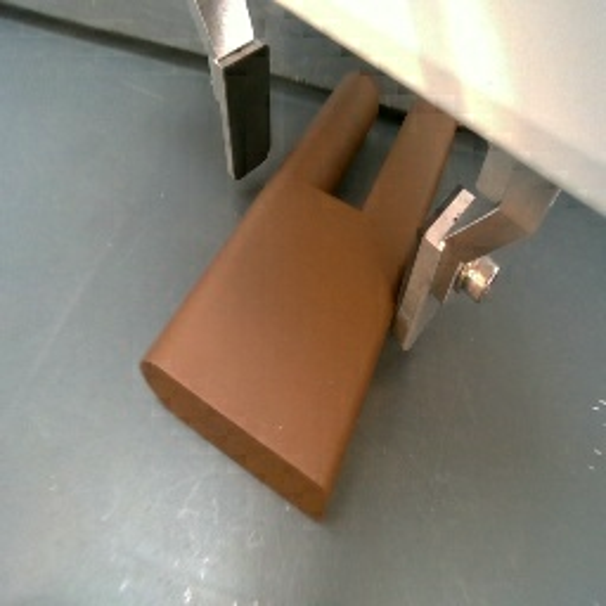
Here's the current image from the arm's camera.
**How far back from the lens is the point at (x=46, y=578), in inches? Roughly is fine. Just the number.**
4

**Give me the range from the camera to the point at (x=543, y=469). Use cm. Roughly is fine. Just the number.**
12

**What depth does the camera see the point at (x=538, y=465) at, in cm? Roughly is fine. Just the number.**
12

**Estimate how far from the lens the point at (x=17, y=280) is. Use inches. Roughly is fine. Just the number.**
6

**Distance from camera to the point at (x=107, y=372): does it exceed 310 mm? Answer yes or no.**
no

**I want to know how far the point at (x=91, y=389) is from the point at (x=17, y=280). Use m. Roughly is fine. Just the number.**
0.05

